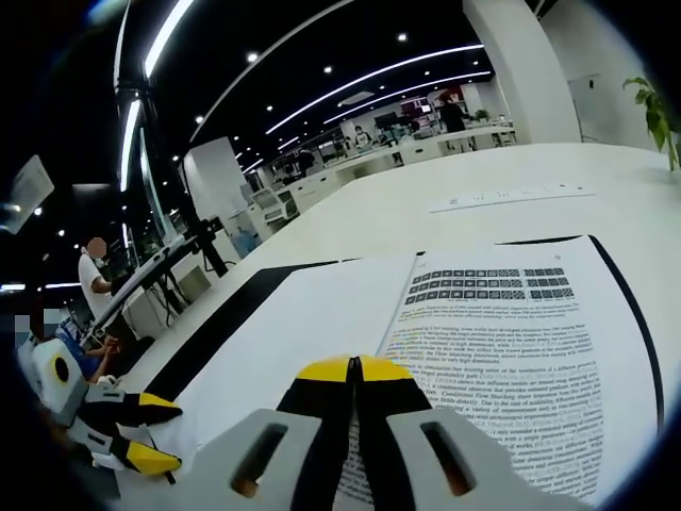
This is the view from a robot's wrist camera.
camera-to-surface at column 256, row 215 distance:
10.7 feet.
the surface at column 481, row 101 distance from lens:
14.0 feet.
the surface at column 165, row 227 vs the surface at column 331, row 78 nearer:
The surface at column 165, row 227.
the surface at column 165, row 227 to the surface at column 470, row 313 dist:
1.5 feet.
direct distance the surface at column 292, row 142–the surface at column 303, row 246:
19.5 feet.
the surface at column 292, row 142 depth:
17.2 feet.
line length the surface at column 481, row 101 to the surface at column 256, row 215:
21.1 feet.
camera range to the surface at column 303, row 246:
1.3 feet.
